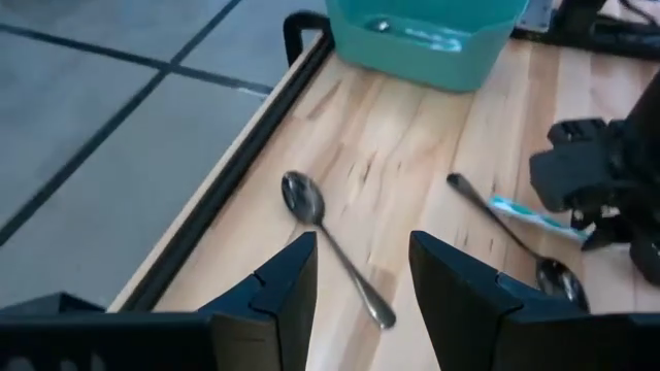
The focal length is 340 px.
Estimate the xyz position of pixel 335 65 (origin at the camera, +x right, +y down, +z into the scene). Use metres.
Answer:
(0.004, -0.203, 0.549)

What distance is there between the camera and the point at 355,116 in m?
0.48

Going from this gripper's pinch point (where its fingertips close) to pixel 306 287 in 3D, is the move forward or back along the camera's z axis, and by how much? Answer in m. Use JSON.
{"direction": "back", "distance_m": 0.028}

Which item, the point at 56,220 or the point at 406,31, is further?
the point at 56,220

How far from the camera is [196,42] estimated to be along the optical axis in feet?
6.73

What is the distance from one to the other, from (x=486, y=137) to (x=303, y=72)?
0.29 metres

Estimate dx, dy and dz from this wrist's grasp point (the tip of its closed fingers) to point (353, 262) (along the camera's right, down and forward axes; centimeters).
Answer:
(1.1, 6.1, 25.3)

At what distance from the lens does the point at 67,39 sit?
2158 mm

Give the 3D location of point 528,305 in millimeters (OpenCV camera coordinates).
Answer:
(35, 21, 60)

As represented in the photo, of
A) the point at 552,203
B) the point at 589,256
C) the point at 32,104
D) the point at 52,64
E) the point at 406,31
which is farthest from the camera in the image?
the point at 52,64

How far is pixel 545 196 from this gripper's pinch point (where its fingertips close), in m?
0.24

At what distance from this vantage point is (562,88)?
0.49 meters

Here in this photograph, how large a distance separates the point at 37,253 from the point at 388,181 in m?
1.57

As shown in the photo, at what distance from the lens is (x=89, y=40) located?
7.040 ft

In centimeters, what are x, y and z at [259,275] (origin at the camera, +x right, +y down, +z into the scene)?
(-1.6, 1.9, 7.3)

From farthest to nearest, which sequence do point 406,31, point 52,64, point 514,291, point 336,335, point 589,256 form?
1. point 52,64
2. point 406,31
3. point 589,256
4. point 336,335
5. point 514,291

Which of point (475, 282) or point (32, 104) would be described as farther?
point (32, 104)

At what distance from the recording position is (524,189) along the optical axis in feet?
1.31

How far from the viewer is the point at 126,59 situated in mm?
2009

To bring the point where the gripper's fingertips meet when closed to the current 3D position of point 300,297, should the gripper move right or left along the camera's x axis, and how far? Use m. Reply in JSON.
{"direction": "left", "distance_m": 0.017}

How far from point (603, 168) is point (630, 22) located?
0.44 m

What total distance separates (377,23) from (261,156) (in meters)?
0.34

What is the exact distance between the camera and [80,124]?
1.71m

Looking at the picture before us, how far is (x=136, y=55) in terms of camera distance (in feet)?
6.63

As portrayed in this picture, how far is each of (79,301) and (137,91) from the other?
149.6 centimetres

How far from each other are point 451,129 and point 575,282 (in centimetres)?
23.3

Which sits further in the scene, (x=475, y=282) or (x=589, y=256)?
(x=589, y=256)
